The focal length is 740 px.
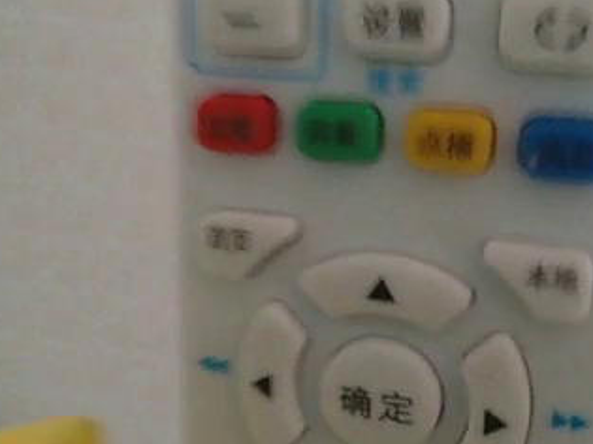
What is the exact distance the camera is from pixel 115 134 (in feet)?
2.330

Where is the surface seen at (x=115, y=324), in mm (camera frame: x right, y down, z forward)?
(-168, 97, 726)

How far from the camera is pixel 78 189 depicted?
0.719 m

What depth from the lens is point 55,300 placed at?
2.395ft

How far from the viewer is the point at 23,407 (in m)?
0.741

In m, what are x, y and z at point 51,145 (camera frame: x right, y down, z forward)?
(-0.222, -0.070, 0.718)

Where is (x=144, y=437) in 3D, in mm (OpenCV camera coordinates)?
(-145, 208, 733)

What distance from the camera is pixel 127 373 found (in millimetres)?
729

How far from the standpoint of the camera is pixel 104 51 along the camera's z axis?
0.704 m

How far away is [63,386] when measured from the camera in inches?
28.99

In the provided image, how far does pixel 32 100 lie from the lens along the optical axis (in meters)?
0.716

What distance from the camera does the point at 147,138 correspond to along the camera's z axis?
2.320ft
